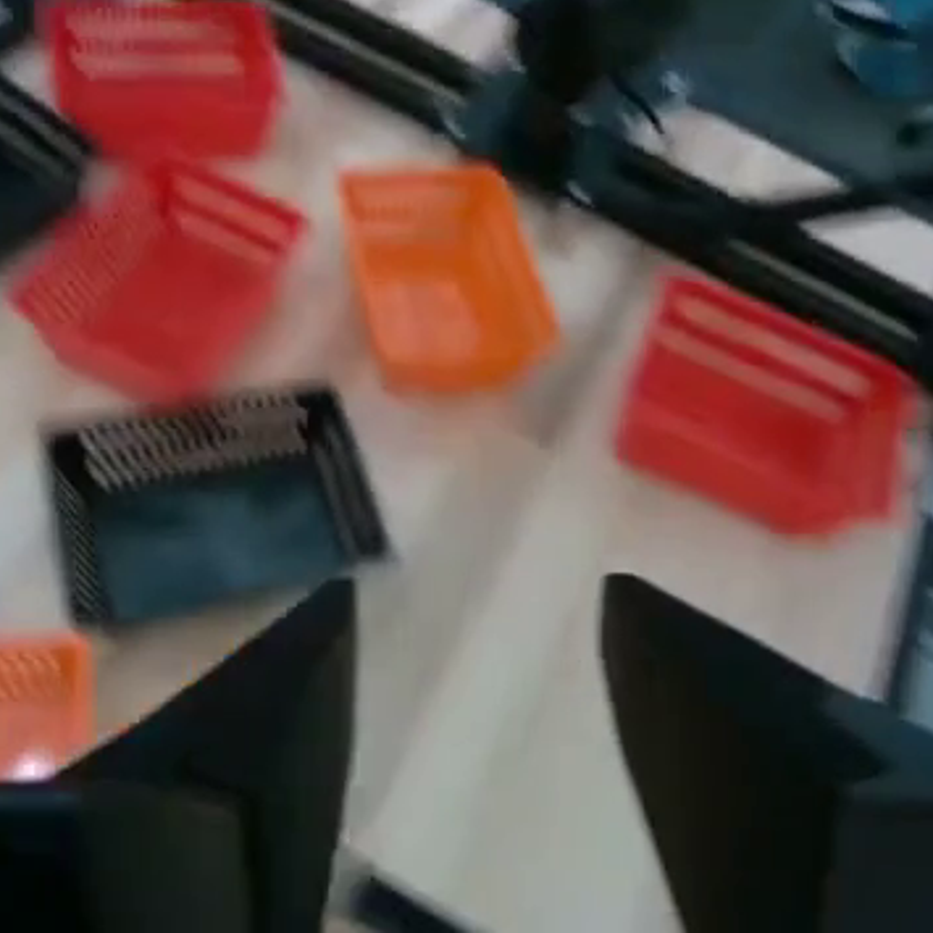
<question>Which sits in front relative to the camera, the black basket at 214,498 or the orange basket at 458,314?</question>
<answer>the black basket</answer>
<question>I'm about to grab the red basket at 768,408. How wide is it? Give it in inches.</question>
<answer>Around 6.0in across.</answer>
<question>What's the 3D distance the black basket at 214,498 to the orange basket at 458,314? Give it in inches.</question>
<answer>About 8.4in.</answer>
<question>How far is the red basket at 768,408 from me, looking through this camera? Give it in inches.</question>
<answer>Approximately 21.0in.</answer>
